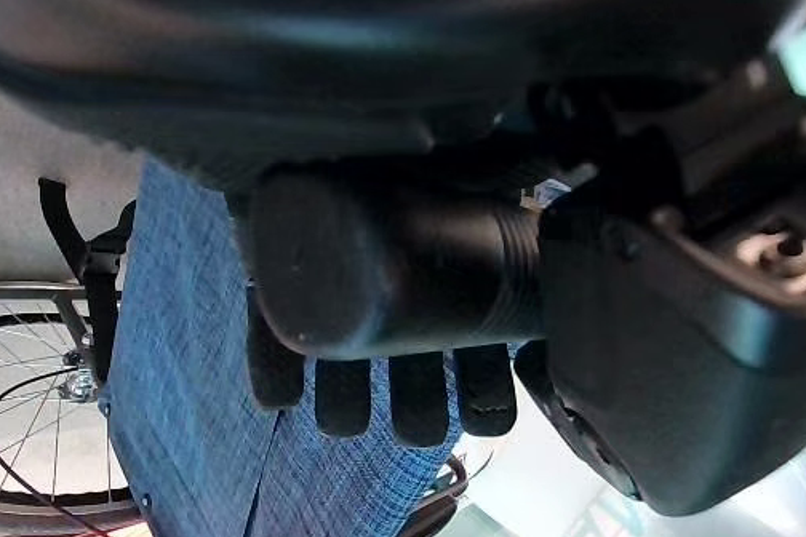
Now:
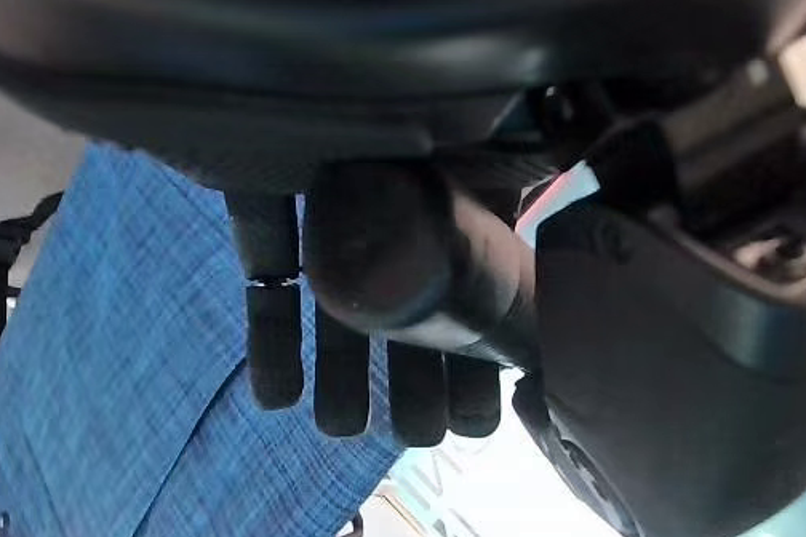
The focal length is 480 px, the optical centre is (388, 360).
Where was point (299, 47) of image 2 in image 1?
on the gripper
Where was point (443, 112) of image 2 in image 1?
on the gripper
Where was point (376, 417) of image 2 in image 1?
on the gripper
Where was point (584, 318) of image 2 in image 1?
on the gripper
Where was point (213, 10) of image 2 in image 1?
on the gripper
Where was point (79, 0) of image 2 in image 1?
on the gripper
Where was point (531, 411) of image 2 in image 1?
on the gripper
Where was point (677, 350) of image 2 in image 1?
on the gripper
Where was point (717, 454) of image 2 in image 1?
on the gripper
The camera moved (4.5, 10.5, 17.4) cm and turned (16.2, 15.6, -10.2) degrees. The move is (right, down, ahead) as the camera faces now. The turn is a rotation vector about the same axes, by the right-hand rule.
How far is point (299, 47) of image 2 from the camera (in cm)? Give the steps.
Match in image 1: it moves with the camera, so can't triangulate
Estimated depth ≈ 4.5 cm
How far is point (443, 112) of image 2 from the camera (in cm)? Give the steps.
Match in image 1: it moves with the camera, so can't triangulate
Estimated depth ≈ 5.1 cm
